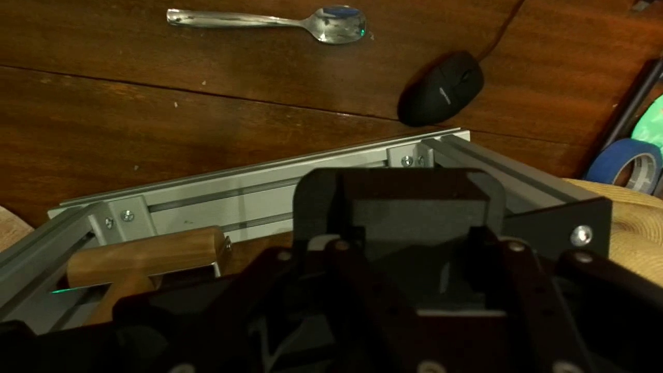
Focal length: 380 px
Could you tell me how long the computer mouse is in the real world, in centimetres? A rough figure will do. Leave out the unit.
11
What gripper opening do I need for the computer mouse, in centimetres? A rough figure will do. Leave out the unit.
6
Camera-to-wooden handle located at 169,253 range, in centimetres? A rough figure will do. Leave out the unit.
30
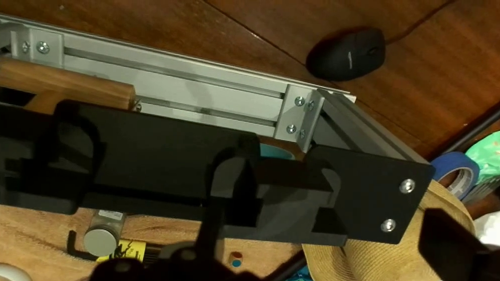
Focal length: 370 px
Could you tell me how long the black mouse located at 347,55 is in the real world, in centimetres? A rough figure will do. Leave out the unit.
11
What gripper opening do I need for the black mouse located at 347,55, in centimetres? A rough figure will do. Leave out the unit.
6
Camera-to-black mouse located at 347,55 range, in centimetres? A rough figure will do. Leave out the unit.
49
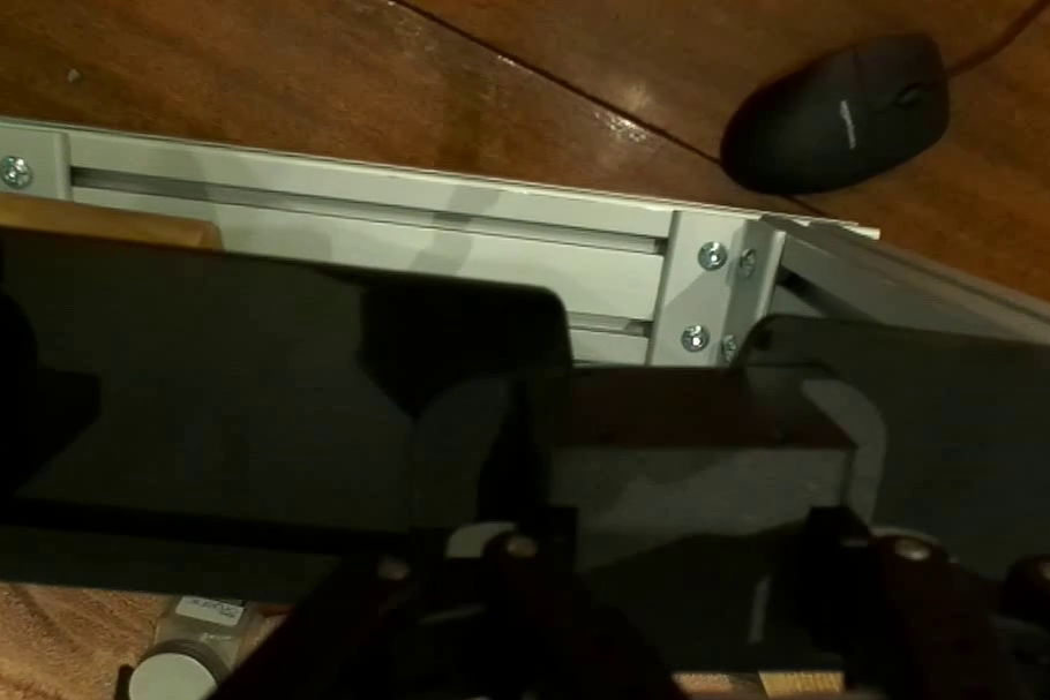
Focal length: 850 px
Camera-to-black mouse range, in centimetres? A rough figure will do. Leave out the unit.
39
